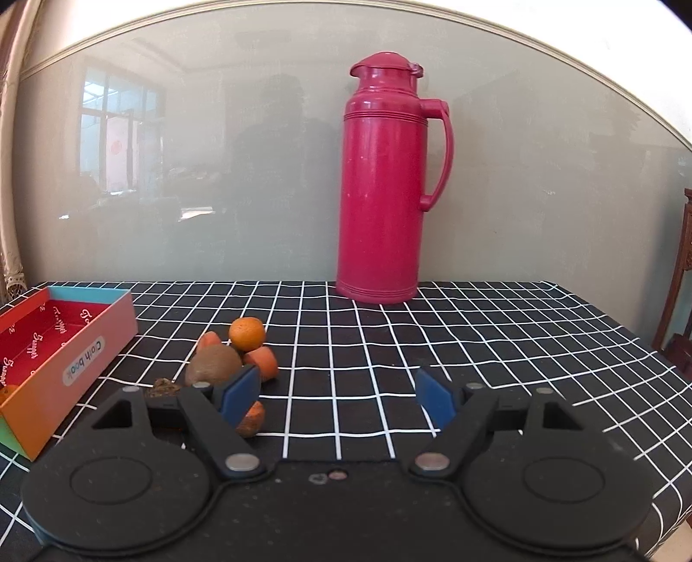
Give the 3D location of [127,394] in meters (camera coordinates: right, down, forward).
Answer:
(-0.063, 0.030, 0.077)

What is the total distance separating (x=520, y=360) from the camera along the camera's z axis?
33.2 cm

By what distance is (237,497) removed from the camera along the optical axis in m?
0.046

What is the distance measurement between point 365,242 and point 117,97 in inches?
22.71

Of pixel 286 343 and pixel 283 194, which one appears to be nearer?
pixel 286 343

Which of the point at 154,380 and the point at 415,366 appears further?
the point at 415,366

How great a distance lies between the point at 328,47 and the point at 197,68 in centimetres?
24.2

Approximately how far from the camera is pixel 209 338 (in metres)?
0.308

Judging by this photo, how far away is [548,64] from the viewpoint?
0.456 meters

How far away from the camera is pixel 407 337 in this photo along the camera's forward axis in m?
0.385

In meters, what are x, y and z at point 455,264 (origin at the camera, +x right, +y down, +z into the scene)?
(0.227, -0.058, 0.600)

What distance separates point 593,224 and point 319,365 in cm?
73.1

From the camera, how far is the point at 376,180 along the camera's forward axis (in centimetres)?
43.3

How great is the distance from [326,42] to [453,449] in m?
0.617

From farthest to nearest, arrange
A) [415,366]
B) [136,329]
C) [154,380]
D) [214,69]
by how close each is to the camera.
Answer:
[214,69] → [136,329] → [415,366] → [154,380]

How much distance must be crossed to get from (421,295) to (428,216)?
0.156 meters

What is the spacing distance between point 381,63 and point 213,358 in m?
0.444

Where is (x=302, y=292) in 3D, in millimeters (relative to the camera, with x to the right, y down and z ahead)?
(-57, -2, 509)

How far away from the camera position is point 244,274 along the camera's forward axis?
1.907 feet

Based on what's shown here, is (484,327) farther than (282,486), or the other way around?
(484,327)

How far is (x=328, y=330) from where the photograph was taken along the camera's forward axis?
398 mm

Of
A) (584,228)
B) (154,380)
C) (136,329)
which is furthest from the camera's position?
(584,228)

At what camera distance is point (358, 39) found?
44.4 centimetres
